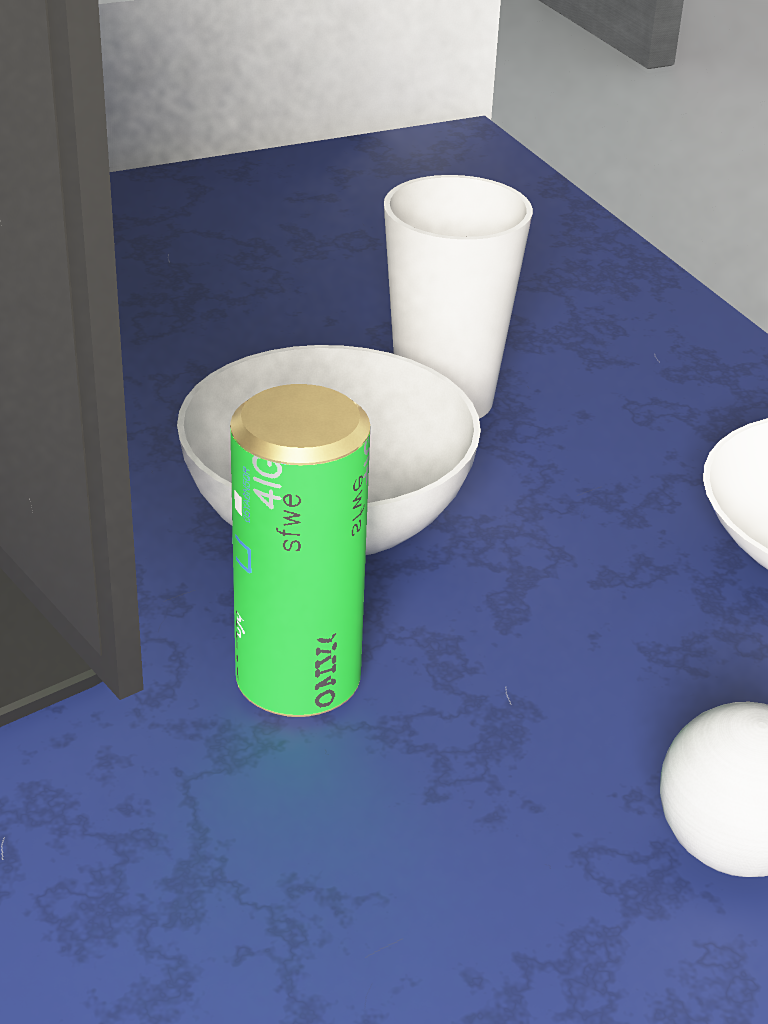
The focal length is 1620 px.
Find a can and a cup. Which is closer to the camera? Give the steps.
Can: at (299, 547), depth ≈ 61.7 cm
Cup: at (455, 275), depth ≈ 79.8 cm
Depths: 61.7 < 79.8
Closer to the camera: can
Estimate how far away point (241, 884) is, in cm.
60.0
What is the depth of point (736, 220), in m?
2.565
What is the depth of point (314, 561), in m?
0.622
